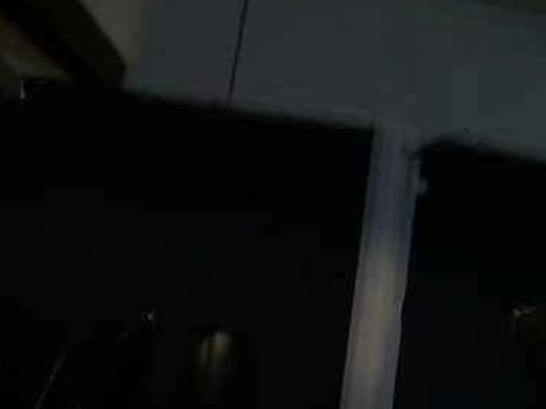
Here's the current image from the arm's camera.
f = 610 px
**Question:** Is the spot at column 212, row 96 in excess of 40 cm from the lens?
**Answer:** Yes

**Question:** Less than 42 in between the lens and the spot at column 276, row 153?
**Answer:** Yes

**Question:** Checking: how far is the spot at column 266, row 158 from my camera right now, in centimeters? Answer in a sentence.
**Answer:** Measured from the camera, the spot at column 266, row 158 is 70.4 cm away.

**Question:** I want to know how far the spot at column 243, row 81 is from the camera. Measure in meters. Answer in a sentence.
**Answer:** Measured from the camera, the spot at column 243, row 81 is 0.717 m away.

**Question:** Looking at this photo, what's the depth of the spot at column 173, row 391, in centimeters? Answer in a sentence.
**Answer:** The depth of the spot at column 173, row 391 is 67.9 cm.

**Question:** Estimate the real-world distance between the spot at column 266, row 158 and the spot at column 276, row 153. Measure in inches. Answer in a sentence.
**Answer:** The distance separating the spot at column 266, row 158 and the spot at column 276, row 153 is roughly 0.5 in.

